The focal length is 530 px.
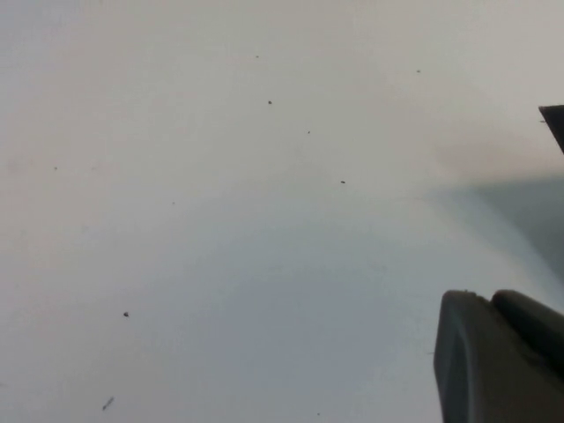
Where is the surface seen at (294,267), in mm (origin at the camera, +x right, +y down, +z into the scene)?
(10, 30, 329)

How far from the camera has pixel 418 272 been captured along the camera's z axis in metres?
0.319

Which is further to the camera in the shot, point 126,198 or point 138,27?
point 138,27

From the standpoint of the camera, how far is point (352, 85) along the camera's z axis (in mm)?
477

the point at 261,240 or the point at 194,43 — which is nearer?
the point at 261,240

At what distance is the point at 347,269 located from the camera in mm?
325

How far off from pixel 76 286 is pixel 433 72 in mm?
352

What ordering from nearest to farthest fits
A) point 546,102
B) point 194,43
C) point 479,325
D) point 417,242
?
point 479,325 < point 417,242 < point 546,102 < point 194,43

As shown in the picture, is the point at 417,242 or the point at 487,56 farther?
the point at 487,56

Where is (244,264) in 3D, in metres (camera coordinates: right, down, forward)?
(-0.021, 0.029, 0.334)

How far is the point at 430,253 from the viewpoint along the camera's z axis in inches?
12.94

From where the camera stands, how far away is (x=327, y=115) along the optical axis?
1.465ft

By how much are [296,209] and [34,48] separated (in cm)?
37.9

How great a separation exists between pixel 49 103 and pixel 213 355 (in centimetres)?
31.9

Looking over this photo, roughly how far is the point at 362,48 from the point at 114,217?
300 mm

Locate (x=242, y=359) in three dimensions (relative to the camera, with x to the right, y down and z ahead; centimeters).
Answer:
(-1.9, 7.5, 28.4)

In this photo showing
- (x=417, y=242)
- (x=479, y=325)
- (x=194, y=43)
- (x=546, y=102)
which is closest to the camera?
(x=479, y=325)

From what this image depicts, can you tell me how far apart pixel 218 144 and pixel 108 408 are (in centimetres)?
22.6

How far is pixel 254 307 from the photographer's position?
1.014 ft

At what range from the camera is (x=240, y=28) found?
0.574 metres

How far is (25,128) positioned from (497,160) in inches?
15.10

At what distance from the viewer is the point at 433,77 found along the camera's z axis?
1.563 feet

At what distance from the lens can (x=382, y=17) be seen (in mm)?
571
